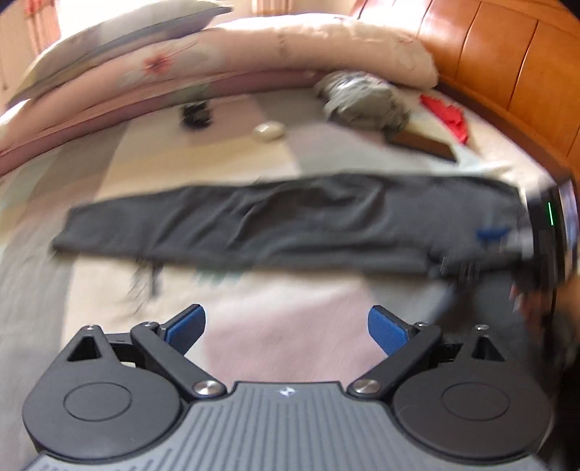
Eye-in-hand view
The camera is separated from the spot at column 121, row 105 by 0.55 meters.
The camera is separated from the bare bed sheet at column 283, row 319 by 0.25 meters.
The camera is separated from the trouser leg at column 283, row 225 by 0.33 meters.
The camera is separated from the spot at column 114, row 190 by 0.39 meters.
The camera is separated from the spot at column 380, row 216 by 0.34 meters.
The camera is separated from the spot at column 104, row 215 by 0.34 meters.
